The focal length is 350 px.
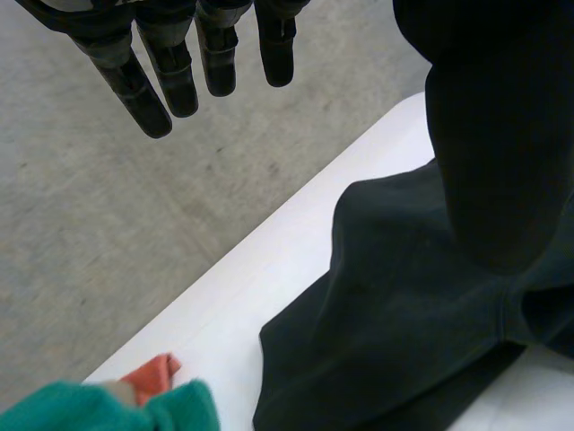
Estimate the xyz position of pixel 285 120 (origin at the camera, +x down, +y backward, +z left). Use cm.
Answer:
(-20.6, -74.1, 0.5)

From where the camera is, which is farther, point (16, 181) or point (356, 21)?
point (356, 21)

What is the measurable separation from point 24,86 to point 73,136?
9.2cm

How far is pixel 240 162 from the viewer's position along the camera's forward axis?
0.69 meters

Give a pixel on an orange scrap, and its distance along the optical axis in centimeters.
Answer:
(152, 373), 39.5 centimeters

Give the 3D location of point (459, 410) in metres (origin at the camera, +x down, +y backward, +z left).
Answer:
(0.130, -0.236, -0.116)

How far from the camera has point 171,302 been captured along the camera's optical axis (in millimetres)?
638

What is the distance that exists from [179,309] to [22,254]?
24.9cm

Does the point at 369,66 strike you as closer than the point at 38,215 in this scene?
No

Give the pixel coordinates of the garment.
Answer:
(404, 323)

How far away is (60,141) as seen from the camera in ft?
1.79

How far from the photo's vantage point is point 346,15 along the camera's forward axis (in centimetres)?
81.4

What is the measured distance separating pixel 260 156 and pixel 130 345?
16.41 inches

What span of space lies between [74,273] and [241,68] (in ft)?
1.56

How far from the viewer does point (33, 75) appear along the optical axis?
0.53 m

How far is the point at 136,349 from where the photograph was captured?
1.835ft

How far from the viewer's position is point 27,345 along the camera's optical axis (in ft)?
1.75

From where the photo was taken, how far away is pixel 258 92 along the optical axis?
27.94 inches
